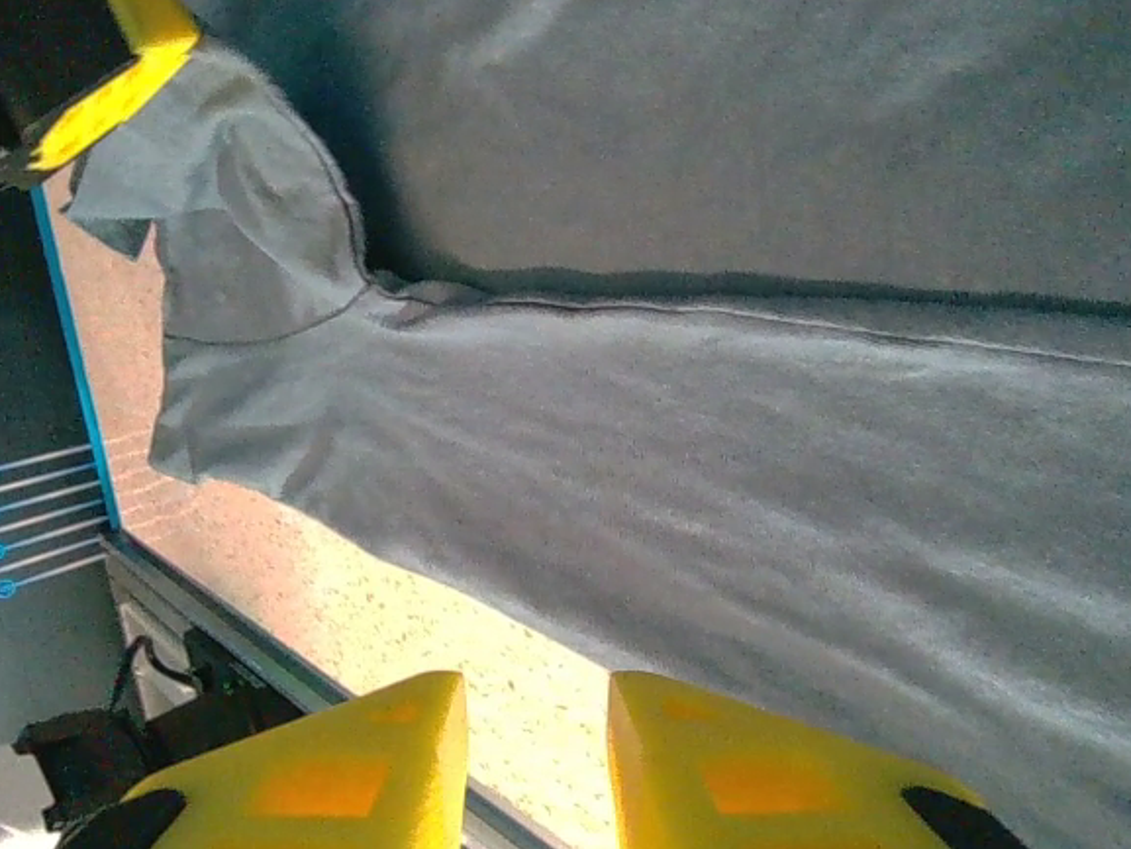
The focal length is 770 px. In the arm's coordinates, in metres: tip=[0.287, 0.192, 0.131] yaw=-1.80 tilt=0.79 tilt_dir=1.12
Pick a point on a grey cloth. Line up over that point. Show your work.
Grey cloth: pixel (867, 530)
Going straight down, the gripper lands at: (903, 457)
Error right in the picture ≈ -0.007 m
Error up in the picture ≈ -0.020 m
Picture right, in the arm's axes = (cos(yaw), sin(yaw)) = (cos(-1.80), sin(-1.80)) = (-0.227, -0.974)
Picture up, in the arm's axes = (-sin(yaw), cos(yaw)) = (0.974, -0.227)
Move = error right × picture right + error up × picture up = -0.007 × (-0.227, -0.974) + (-0.020) × (0.974, -0.227) = (-0.018, 0.011) m
Target = tip + move = (0.287, 0.192) + (-0.018, 0.011) = (0.269, 0.203) m
Distance to move = √((-0.018)² + 0.011²) = 0.021 m
Lined up before moving (within 0.02 m)? 0.021 ≥ 0.02, so no
